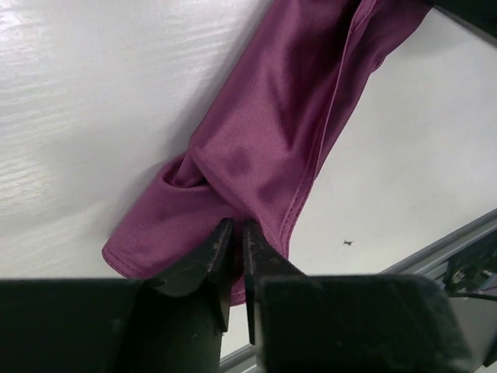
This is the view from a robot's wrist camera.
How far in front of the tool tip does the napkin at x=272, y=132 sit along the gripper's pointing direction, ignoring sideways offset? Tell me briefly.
Approx. 4.9 centimeters.
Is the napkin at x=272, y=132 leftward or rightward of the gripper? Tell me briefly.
Right, I think.
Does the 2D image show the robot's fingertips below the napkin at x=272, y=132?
Yes.
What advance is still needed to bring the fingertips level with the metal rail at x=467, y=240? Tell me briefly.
Around 11.9 centimeters to go.
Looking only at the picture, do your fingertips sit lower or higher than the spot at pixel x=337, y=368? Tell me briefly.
In the picture, the fingertips appear higher than the spot at pixel x=337, y=368.
